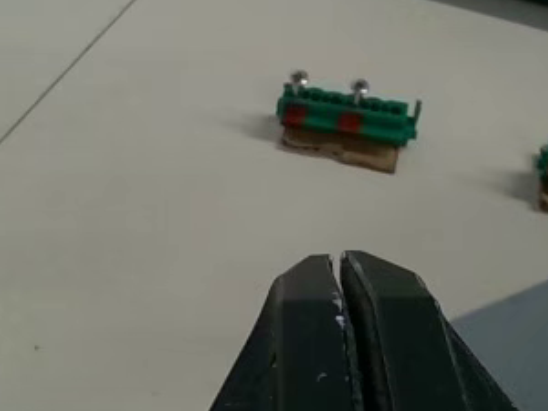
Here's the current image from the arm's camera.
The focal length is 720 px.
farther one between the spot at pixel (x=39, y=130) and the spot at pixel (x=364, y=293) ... The spot at pixel (x=39, y=130)
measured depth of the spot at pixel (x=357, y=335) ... 0.076 m
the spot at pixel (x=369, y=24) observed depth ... 0.308 m
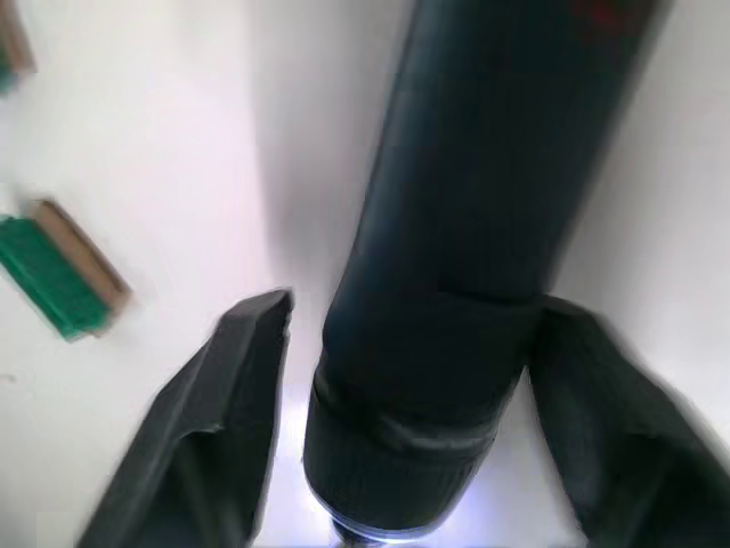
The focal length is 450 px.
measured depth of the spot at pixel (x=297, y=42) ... 0.100 m
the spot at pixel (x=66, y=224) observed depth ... 0.144 m
